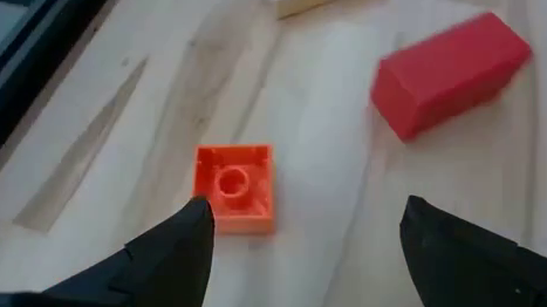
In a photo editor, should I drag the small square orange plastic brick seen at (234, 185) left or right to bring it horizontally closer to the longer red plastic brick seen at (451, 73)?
right
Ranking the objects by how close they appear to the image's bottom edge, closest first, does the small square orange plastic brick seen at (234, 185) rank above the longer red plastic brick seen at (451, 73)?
yes
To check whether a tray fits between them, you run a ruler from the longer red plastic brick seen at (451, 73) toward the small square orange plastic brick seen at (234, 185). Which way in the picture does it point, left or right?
left
